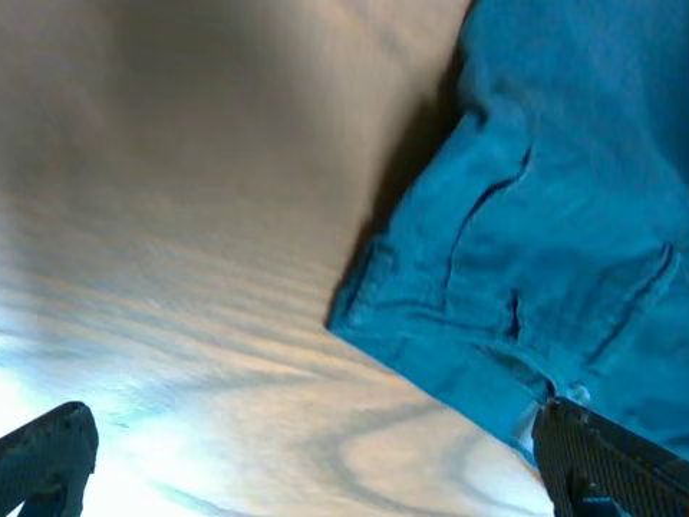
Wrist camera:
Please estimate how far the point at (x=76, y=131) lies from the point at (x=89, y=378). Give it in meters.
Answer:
I get 0.099 meters.
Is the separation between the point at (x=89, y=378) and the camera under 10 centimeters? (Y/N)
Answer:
N
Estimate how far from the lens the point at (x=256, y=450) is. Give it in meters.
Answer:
It's 0.225 meters away.
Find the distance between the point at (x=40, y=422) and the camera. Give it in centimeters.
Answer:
I'd estimate 7.7 centimeters.
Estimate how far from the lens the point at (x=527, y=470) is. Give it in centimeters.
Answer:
Roughly 33.6 centimeters from the viewpoint.
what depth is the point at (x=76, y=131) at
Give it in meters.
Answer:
0.177 meters, roughly.
